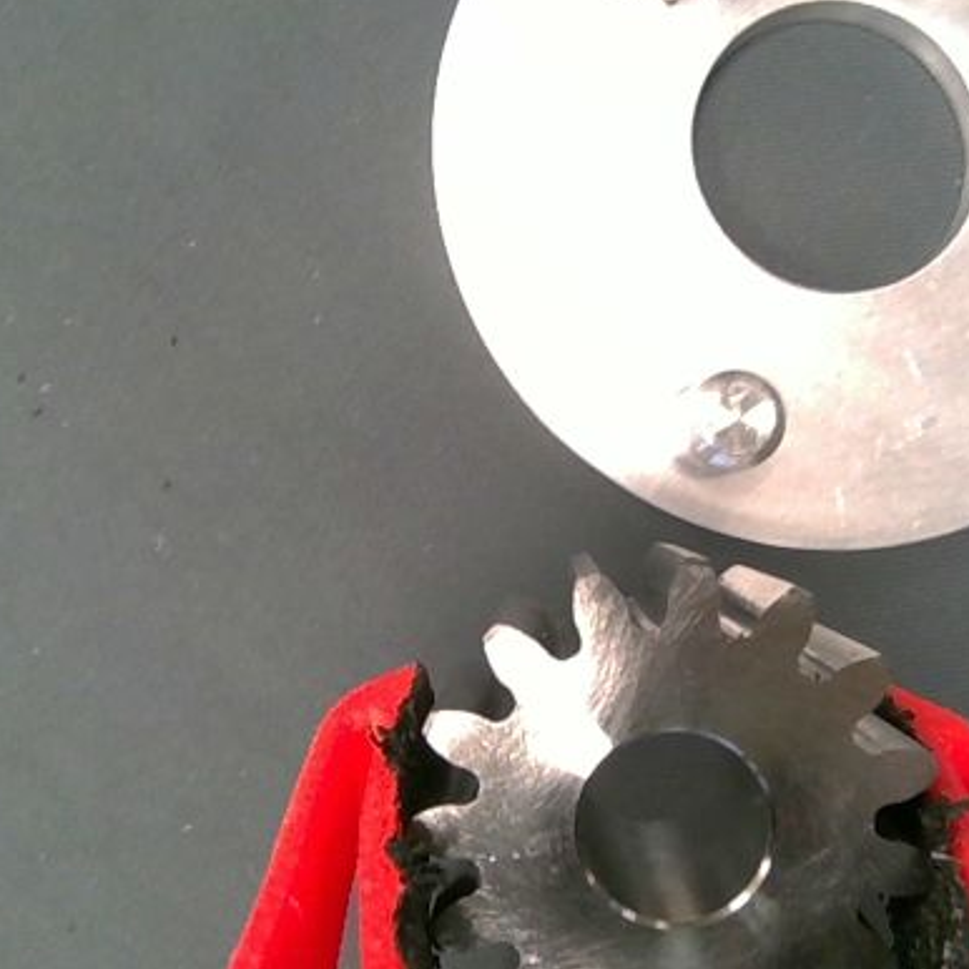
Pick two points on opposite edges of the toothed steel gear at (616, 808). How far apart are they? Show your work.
True size: about 3.5 cm
Edges: (433, 808), (879, 808)
Apparent size = 879 - 433 = 446 px
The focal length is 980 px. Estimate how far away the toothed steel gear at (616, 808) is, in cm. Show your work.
Distance = focal length * true size / apparent size = 980 * 3.5 / 446 = 7.7 cm
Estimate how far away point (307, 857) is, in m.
0.071
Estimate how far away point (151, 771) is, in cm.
16.3
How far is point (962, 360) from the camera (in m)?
0.165
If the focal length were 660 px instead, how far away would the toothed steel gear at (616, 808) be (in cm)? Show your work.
Distance = focal length * true size / apparent size = 660 * 3.5 / 446 = 5.2 cm
